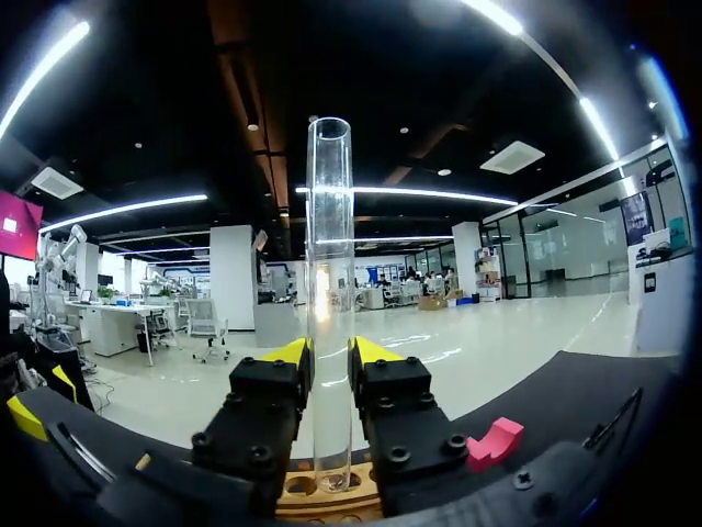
Let me know the depth of the point at <350, 211>.
Answer: About 0.10 m.
Need the farther of the point at <444, 234> and the point at <347, 170> from the camera.
Answer: Farther: the point at <444, 234>
Of the point at <208, 286> and the point at <150, 284>, is the latter farther from the camera? True or false?
Answer: False
